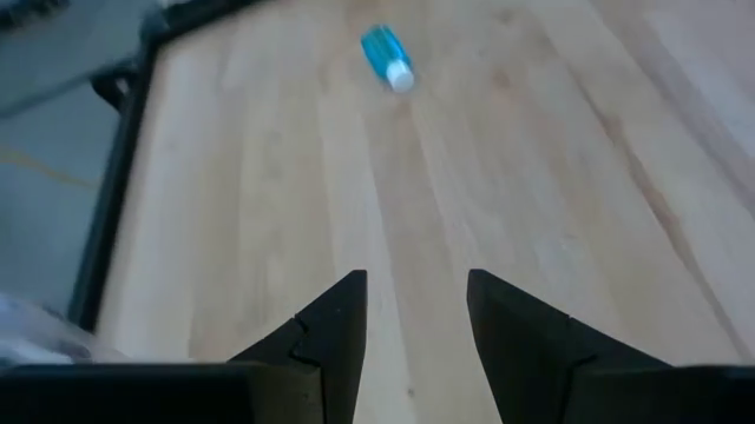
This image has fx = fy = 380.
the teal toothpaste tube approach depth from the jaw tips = 31.3cm.
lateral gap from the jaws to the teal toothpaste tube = Left 0.3cm.
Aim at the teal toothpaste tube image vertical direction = Up.
